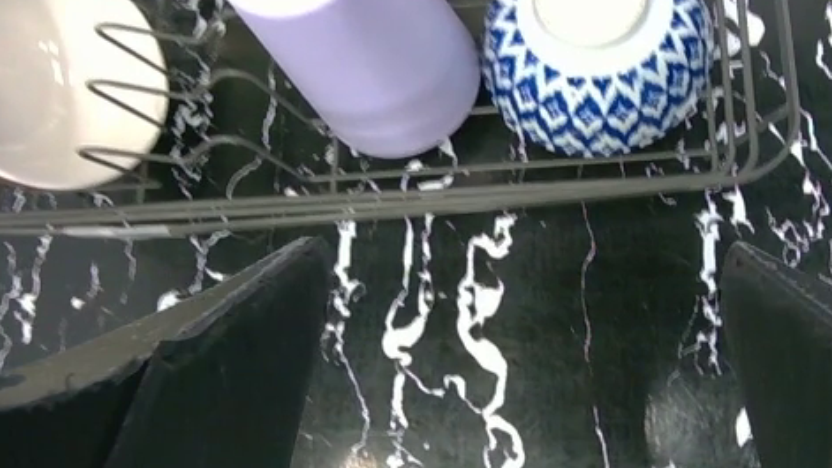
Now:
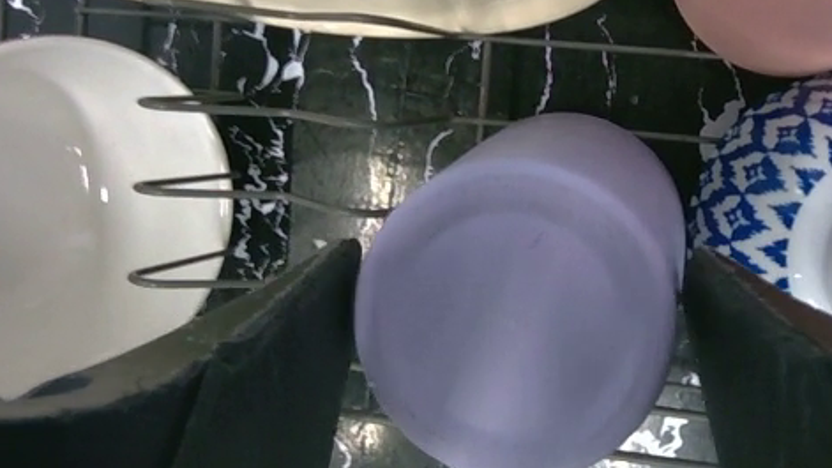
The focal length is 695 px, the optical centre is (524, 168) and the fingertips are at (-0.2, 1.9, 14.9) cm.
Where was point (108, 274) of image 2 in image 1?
[70, 149]
